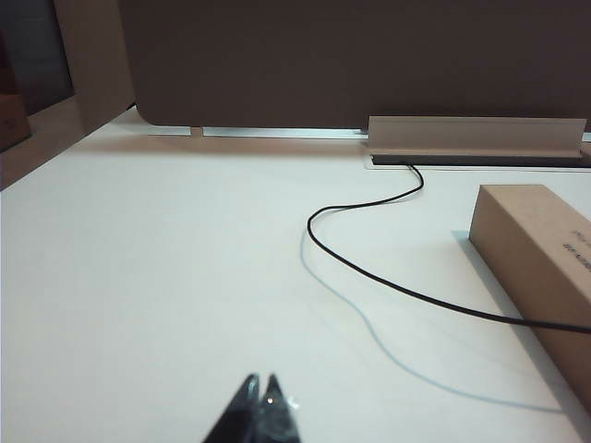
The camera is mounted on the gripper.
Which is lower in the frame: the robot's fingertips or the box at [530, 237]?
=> In the frame, the robot's fingertips appear lower than the box at [530, 237].
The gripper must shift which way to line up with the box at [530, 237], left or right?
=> The box at [530, 237] is positioned to the gripper's right.
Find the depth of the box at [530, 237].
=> The depth of the box at [530, 237] is 34.4 cm.
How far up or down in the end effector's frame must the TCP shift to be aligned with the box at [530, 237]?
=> For the arm to point straight at the box at [530, 237], its up/down shift in gripper coordinates is 9.8 cm down.
